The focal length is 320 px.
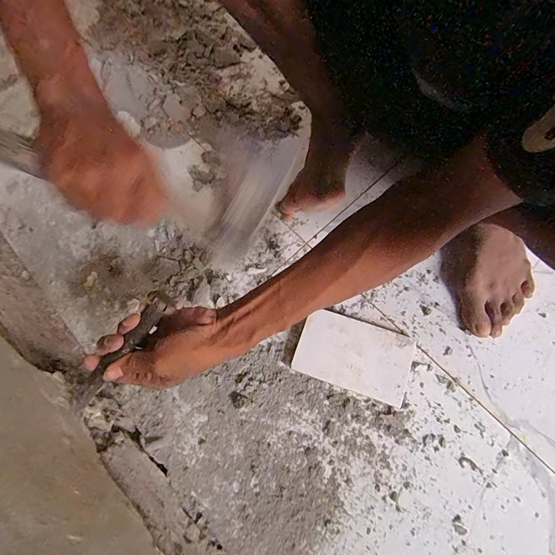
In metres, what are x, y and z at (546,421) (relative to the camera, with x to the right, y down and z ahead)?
(0.330, 0.176, 0.380)

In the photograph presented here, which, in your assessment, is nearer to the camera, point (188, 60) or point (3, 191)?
point (3, 191)

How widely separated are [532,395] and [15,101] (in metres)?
0.972

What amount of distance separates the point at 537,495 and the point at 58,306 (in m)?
0.656

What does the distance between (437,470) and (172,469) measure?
1.033ft

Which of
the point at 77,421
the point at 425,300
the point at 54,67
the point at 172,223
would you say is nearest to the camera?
the point at 54,67

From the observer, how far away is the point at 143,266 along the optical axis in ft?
1.597

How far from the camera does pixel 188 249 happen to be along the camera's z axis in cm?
49.1

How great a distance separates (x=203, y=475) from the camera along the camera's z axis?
0.388 metres

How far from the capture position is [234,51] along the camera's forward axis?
24.93 inches

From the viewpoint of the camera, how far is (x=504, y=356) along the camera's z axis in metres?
0.408

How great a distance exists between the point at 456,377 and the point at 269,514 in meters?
0.282

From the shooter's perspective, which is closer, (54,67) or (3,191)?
(54,67)

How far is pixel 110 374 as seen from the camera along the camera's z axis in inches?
12.64

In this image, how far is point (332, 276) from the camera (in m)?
0.305

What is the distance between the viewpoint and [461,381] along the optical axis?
40.2 cm

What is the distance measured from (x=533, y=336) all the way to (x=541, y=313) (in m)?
0.034

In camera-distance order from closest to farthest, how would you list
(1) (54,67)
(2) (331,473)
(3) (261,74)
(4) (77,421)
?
1. (1) (54,67)
2. (4) (77,421)
3. (2) (331,473)
4. (3) (261,74)

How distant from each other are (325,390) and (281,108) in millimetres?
474

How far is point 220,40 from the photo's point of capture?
2.103 feet

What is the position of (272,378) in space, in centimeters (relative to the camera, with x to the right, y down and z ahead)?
(-0.6, 13.2, 42.0)

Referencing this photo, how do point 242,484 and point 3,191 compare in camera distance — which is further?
point 3,191

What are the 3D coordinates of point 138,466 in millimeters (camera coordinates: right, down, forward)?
(-156, 213, 367)
